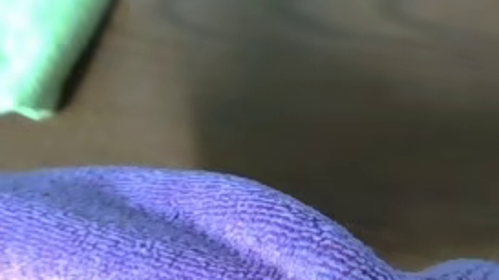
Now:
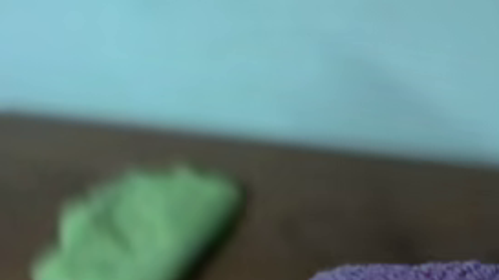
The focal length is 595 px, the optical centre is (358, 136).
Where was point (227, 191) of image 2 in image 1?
out of view
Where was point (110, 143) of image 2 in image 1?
out of view
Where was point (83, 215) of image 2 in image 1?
out of view
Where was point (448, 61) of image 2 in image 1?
out of view
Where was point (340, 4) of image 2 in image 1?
out of view
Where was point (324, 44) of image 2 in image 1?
out of view
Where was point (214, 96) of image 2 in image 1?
out of view
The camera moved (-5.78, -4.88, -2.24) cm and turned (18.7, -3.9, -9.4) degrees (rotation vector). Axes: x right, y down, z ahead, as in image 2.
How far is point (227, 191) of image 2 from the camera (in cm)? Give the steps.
Match in image 1: out of view, so can't triangulate
Depth by eye: about 57.6 cm
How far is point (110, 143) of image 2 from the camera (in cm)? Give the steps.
Match in image 1: out of view, so can't triangulate
Depth by eye: about 71.0 cm
